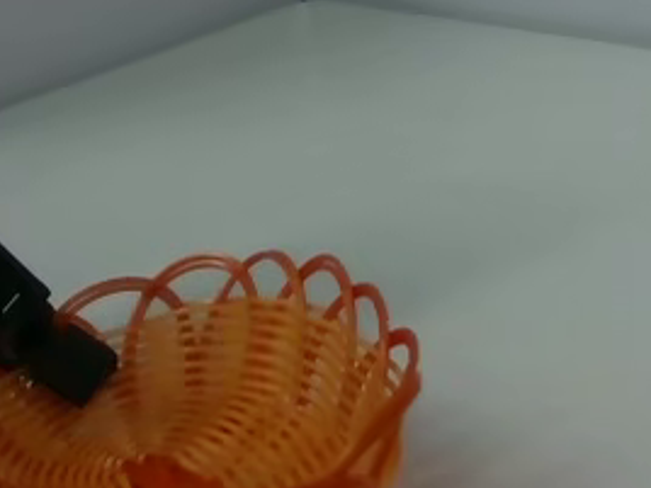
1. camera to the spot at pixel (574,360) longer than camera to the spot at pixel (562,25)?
No.
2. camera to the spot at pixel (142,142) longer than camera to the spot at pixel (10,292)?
Yes.
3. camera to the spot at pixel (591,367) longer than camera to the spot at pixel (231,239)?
No.
